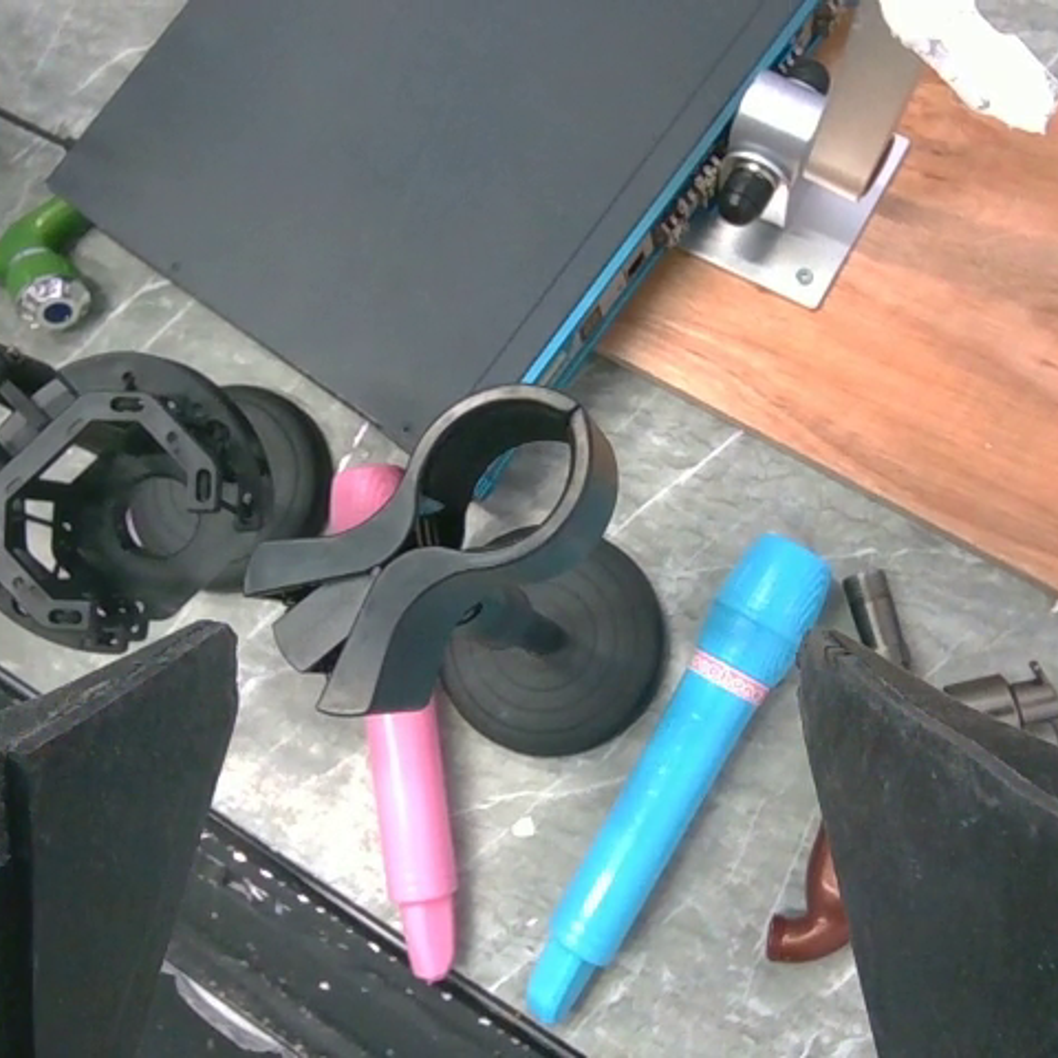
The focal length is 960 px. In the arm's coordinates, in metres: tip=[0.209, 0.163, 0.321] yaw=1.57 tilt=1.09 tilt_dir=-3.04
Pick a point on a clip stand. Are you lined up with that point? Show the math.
Clip stand: pixel (404, 589)
Spot straight below the gripper: (662, 704)
Gap right in the picture ≈ -0.044 m
Gap up in the picture ≈ 0.021 m
Picture right, in the arm's axes = (cos(yaw), sin(yaw)) = (cos(1.57), sin(1.57)) = (0.001, 1.000)
Picture up, in the arm's axes = (-sin(yaw), cos(yaw)) = (-1.000, 0.001)
Move = gap right * picture right + gap up * picture up = -0.044 * (0.001, 1.000) + 0.021 * (-1.000, 0.001) = (-0.021, -0.044) m
Goal = tip + move = (0.209, 0.163) + (-0.021, -0.044) = (0.188, 0.119) m
Length of the move = sqrt((-0.021)^2 + (-0.044)^2) = 0.049 m
Lined up (within 0.02 m)? 0.049 >= 0.02, so no
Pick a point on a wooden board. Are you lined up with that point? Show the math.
Wooden board: pixel (988, 384)
Spot straight below the gripper: (662, 704)
Gap right in the picture ≈ 0.154 m
Gap up in the picture ≈ 0.144 m
Picture right, in the arm's axes = (cos(yaw), sin(yaw)) = (cos(1.57), sin(1.57)) = (0.001, 1.000)
Picture up, in the arm's axes = (-sin(yaw), cos(yaw)) = (-1.000, 0.001)
Move = gap right * picture right + gap up * picture up = 0.154 * (0.001, 1.000) + 0.144 * (-1.000, 0.001) = (-0.144, 0.154) m
Goal = tip + move = (0.209, 0.163) + (-0.144, 0.154) = (0.065, 0.317) m
Length of the move = sqrt((-0.144)^2 + 0.154^2) = 0.211 m
Lined up (within 0.02 m)? 0.211 >= 0.02, so no
